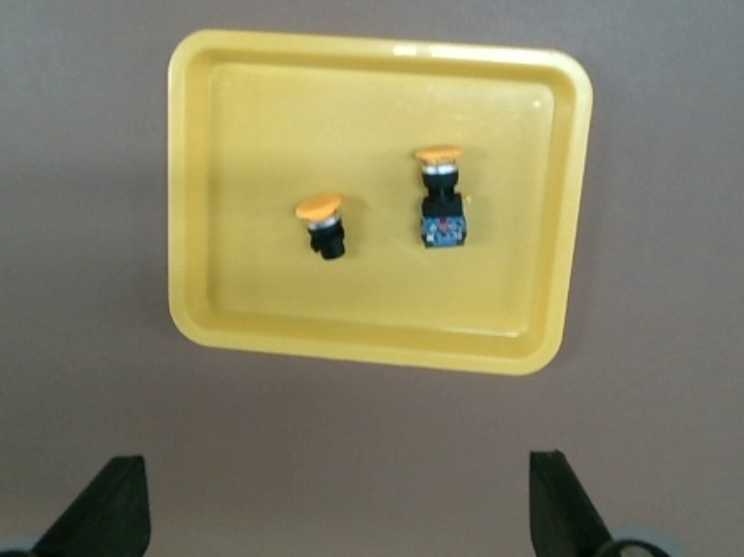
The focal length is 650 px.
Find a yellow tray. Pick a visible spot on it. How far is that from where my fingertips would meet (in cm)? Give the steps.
Where the fingertips would meet: at (339, 463), depth ~ 16.4 cm
Yellow tray: at (282, 119), depth ~ 54.3 cm
Forward = object depth - fingertip depth = 54.3 - 16.4 = 37.9 cm
Right of the fingertips ~ -7.2 cm
Down from the fingertips ~ -15.0 cm
Total distance = sqrt(forward**2 + right**2 + down**2) = sqrt(37.9**2 + (-7.2)**2 + (-15.0)**2) = 41.4 cm
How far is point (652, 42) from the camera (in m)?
0.504
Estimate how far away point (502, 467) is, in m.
0.588
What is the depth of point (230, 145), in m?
0.552
